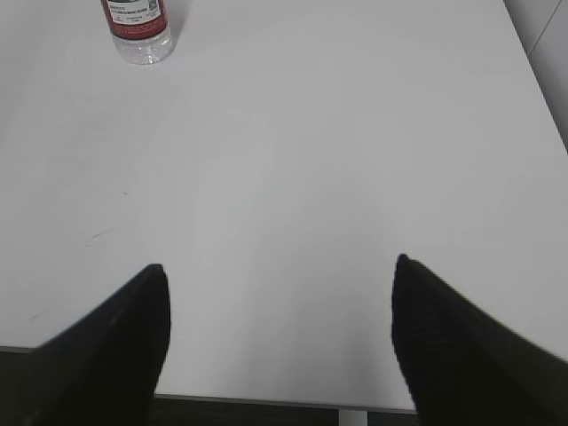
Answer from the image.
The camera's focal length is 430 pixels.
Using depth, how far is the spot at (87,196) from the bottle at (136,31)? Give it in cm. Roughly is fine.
19 cm
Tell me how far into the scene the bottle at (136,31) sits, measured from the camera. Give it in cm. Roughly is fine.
46 cm
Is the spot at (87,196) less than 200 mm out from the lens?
no
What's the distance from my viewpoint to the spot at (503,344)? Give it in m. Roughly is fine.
0.08 m
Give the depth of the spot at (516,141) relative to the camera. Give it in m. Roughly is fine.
0.45 m
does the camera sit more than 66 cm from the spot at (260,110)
no
